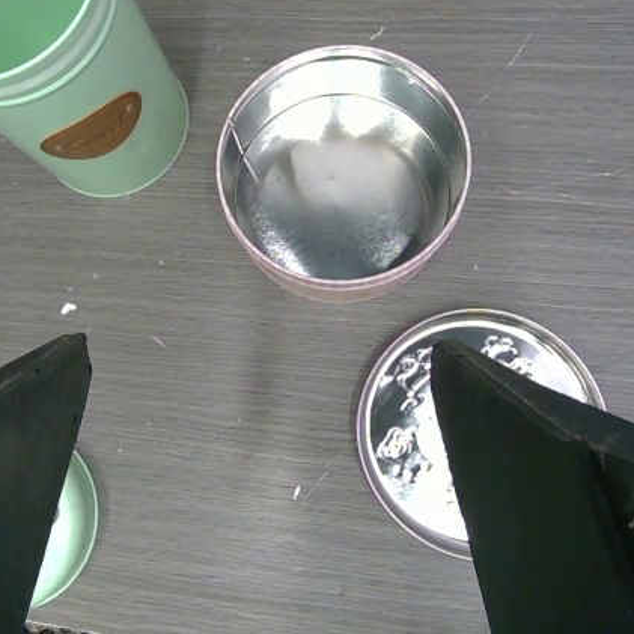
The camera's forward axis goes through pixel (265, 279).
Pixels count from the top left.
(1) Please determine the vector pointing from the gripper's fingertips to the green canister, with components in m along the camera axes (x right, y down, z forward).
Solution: (-0.145, -0.172, 0.184)
